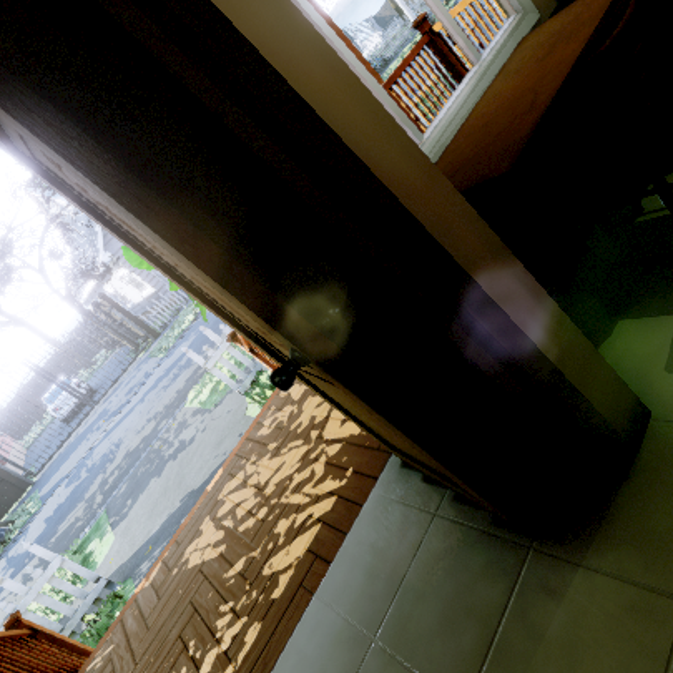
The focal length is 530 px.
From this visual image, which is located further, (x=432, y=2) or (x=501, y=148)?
(x=432, y=2)

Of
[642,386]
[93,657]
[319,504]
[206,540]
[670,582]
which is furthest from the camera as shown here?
[93,657]

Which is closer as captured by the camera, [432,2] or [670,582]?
[670,582]

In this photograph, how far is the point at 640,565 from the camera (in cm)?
138

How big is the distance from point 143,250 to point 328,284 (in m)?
0.66

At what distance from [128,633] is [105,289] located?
29505 millimetres

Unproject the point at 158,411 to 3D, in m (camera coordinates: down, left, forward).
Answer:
(1.73, 4.09, 13.10)

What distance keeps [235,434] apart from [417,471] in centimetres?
533

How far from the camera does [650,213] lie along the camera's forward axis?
2266mm

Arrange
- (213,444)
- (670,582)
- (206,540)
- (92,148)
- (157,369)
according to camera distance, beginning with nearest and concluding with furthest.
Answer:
(92,148) < (670,582) < (206,540) < (213,444) < (157,369)

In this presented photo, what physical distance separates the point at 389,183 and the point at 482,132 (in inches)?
47.5

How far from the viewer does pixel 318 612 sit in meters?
2.32

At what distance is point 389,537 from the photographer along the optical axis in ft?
7.42

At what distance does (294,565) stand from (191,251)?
195cm

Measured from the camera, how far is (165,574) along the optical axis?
3.83m

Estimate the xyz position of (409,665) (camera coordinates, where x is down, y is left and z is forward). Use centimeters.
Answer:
(109, -25, 178)

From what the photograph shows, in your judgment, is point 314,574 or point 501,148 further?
point 314,574

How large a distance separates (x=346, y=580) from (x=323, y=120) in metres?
1.90

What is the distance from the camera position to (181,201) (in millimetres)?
1974

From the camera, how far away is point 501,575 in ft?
5.61

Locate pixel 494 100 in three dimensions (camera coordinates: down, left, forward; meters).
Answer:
(-1.09, -0.73, 2.35)

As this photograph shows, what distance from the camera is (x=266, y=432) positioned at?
4.11m

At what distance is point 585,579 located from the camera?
1.48 m
